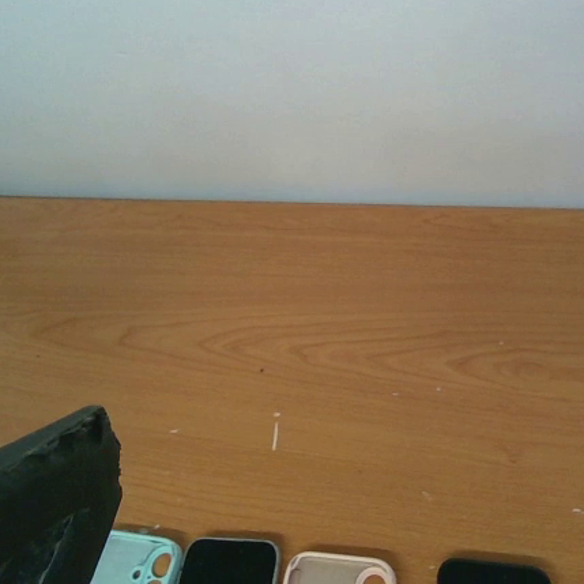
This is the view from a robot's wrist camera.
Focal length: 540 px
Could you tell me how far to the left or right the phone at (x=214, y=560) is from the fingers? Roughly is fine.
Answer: Left by 11 centimeters
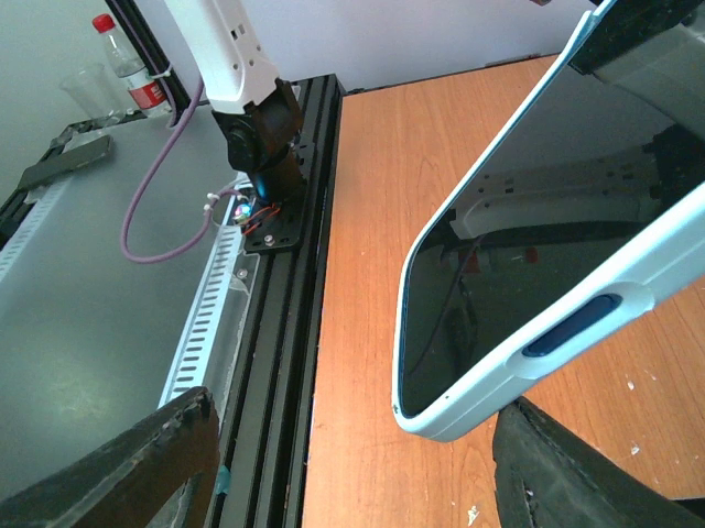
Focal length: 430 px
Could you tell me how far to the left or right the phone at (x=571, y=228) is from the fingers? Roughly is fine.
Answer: Right by 4 centimeters
